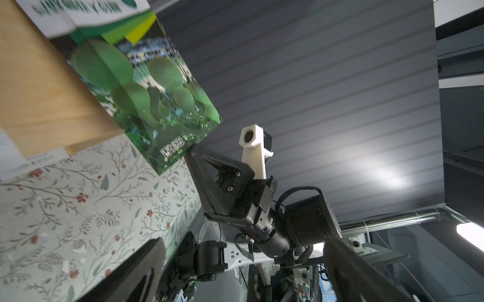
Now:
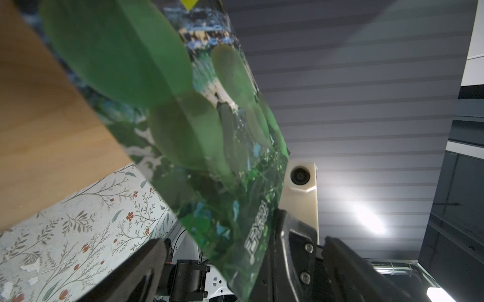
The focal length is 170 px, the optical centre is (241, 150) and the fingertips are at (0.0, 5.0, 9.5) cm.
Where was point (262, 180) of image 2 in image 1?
[181, 127]
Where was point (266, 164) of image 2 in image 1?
[186, 120]
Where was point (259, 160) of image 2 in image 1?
[180, 117]
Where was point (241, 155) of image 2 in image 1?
[164, 112]
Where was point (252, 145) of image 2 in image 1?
[175, 109]
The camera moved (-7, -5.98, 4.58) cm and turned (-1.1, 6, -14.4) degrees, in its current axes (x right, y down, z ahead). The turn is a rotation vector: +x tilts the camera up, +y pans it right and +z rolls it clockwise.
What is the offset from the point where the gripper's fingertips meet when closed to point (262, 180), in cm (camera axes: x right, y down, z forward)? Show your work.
Match in image 1: (181, 127)
Lens distortion: small
Without the rotation = (181, 127) rotated by (1.1, -6, 14.4) degrees = (169, 105)
Shift in x = 169 - 262 = -93 px
Pixels from centre = 169 - 241 = -72 px
Depth = (focal length * move right - pixels from centre * move ahead) / shift = (170 * (-7) - (-72) * 4.58) / (-93) = (-1190 - (-329.76)) / (-93) = -860.24 / (-93) = 9.2 cm
Right of the camera = (x - centre x) * depth / focal length = (262 - 241) * 9.2 / 170 = 1.1 cm
Down from the camera = (y - centre y) * depth / focal length = (180 - 150) * 9.2 / 170 = 1.6 cm
Offset = (right, down, depth) - fingertips = (1.1, 1.6, 9.2) - (0.0, 5.0, 9.5) = (1.1, -3.4, -0.3) cm
If I closed now, would that point be between the fingertips? no
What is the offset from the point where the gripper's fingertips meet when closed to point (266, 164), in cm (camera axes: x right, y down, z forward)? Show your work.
Match in image 1: (186, 120)
Lens distortion: small
Without the rotation = (186, 120) rotated by (1.1, -6, 14.4) degrees = (176, 100)
Shift in x = 176 - 266 = -90 px
Pixels from centre = 176 - 241 = -65 px
Depth = (focal length * move right - pixels from centre * move ahead) / shift = (170 * (-7) - (-65) * 4.58) / (-90) = (-1190 - (-297.7)) / (-90) = -892.3 / (-90) = 9.9 cm
Right of the camera = (x - centre x) * depth / focal length = (266 - 241) * 9.9 / 170 = 1.5 cm
Down from the camera = (y - centre y) * depth / focal length = (164 - 150) * 9.9 / 170 = 0.8 cm
Offset = (right, down, depth) - fingertips = (1.5, 0.8, 9.9) - (0.0, 5.0, 9.5) = (1.5, -4.2, 0.4) cm
If I closed now, would that point be between the fingertips? no
